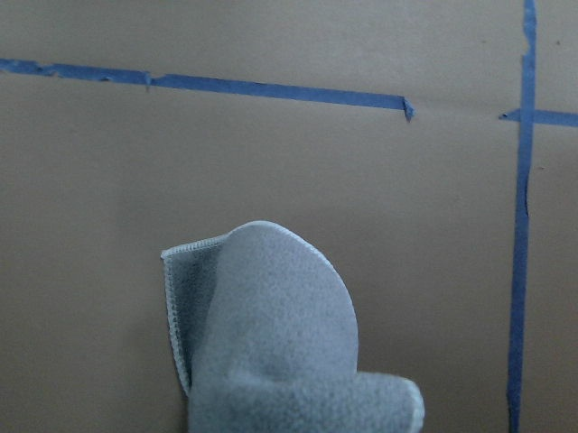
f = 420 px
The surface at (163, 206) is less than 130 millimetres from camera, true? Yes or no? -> no
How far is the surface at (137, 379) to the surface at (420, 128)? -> 255 millimetres
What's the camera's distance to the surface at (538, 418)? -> 274 millimetres
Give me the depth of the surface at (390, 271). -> 282 millimetres
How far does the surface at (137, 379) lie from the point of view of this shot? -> 272 millimetres
